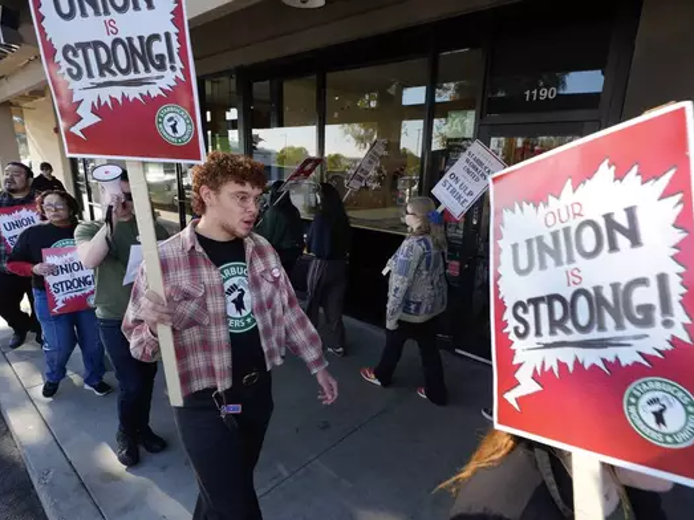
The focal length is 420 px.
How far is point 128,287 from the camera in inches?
102

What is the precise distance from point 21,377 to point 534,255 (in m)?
4.74

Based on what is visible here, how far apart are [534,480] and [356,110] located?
197 inches

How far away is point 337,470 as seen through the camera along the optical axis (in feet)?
9.20

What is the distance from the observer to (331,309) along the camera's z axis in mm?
4408

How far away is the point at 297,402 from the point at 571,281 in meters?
3.01

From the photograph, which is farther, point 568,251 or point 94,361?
point 94,361

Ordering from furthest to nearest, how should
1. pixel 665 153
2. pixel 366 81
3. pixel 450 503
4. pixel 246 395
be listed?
pixel 366 81
pixel 450 503
pixel 246 395
pixel 665 153

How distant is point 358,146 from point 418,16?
6.09 ft

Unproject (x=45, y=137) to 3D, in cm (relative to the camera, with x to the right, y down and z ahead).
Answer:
(-966, -394, 1324)

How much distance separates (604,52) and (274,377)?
389 cm

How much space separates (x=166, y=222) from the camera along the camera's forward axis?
8867 millimetres

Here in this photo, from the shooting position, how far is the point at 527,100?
3.63 metres

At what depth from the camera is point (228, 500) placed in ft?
5.68

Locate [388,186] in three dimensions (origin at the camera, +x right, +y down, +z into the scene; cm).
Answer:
(51, -92, 523)

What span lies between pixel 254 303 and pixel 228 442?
1.94 ft

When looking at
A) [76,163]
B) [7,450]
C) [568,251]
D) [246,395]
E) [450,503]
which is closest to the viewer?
[568,251]

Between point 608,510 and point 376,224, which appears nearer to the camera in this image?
point 608,510

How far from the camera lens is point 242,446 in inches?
70.9

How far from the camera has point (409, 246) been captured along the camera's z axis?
11.0ft

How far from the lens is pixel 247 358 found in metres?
1.87

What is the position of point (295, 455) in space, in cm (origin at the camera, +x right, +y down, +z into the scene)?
(-37, 138, 293)
